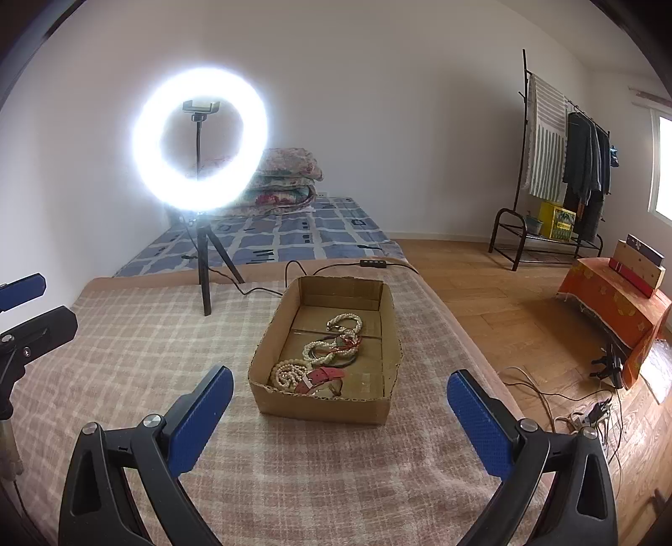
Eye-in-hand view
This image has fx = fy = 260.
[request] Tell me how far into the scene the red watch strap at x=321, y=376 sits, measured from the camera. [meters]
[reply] 0.276 meters
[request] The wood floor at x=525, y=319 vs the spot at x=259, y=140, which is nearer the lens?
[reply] the spot at x=259, y=140
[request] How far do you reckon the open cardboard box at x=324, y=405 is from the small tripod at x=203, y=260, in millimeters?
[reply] 380 millimeters
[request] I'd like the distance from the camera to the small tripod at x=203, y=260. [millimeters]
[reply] 470 millimeters
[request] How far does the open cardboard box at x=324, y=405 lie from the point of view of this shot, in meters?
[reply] 0.257 meters
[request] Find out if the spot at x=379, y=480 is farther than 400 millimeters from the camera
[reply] no
